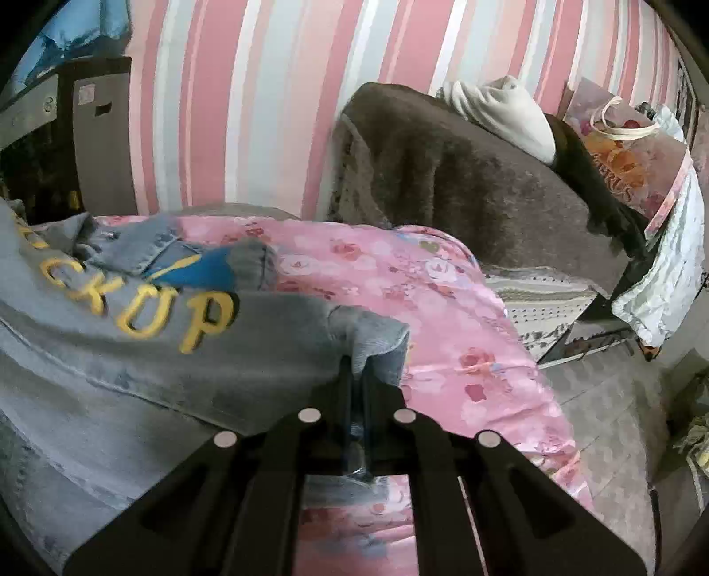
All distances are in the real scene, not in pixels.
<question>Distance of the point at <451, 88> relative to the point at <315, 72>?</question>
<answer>Looks like 0.342 metres.</answer>
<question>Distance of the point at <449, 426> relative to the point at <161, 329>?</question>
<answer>Looks like 0.194 metres.</answer>
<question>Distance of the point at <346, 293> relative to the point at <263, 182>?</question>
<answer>Looks like 0.630 metres.</answer>
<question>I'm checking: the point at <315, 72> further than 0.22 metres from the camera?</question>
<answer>yes</answer>
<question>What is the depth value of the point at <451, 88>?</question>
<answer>0.420 metres or so.</answer>
